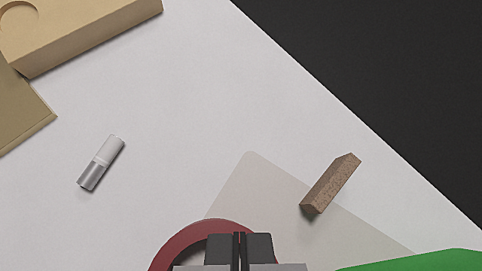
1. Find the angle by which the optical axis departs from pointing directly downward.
About 15 deg
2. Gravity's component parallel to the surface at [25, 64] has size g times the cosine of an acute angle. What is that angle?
About 0 deg
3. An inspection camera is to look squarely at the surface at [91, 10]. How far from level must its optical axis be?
About 90 deg
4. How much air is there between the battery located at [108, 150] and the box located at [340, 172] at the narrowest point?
About 7 inches
